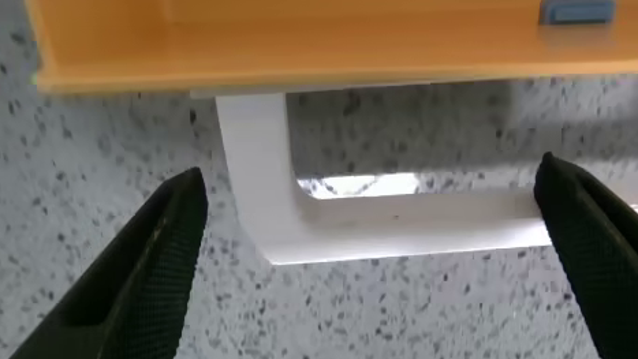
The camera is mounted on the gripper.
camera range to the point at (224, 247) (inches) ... 6.1
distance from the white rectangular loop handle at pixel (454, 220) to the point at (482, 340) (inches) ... 3.5
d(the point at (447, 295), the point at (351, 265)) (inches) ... 1.6
